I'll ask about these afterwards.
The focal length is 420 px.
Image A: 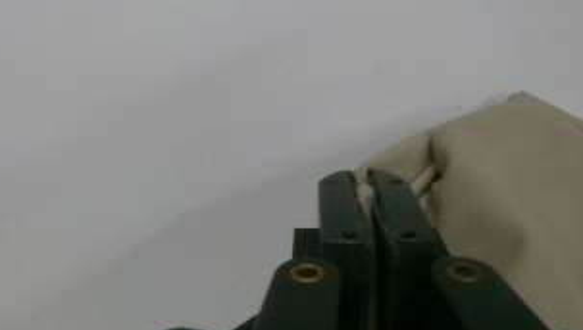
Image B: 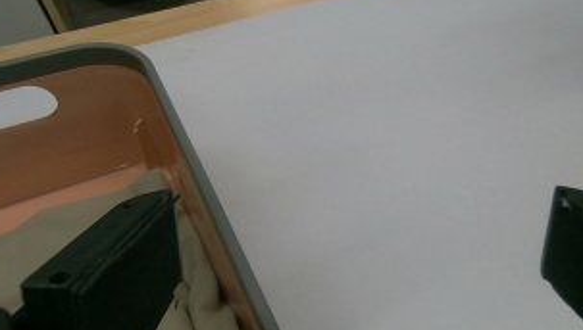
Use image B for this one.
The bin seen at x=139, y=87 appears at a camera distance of 9.5 inches.
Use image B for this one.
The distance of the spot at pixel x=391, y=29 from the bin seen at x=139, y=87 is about 10.2 inches.
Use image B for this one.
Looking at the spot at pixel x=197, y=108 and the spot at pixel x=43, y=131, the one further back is the spot at pixel x=197, y=108.
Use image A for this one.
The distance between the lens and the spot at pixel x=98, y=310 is 5.4 inches.
